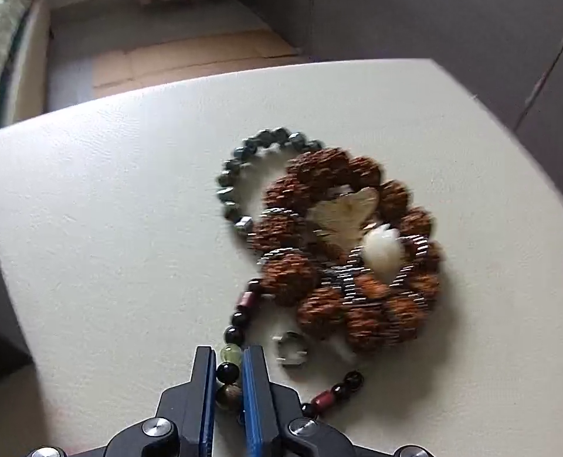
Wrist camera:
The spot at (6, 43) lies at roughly 0.45 metres from the camera.
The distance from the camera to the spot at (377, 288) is 0.13 metres.
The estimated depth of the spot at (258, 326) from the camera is 0.13 metres.
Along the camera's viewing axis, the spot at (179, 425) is 0.07 metres out.
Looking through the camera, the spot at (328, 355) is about 0.13 metres away.
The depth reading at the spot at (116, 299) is 0.13 metres.
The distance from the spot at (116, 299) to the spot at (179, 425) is 0.07 metres.
